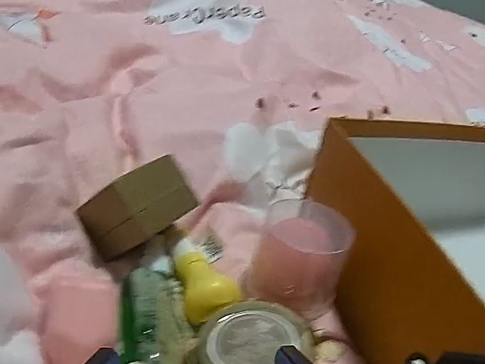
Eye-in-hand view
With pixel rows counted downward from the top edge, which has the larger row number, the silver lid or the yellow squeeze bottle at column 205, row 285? the silver lid
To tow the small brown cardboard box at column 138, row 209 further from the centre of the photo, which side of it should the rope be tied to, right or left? left
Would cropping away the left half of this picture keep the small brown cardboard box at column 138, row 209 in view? no
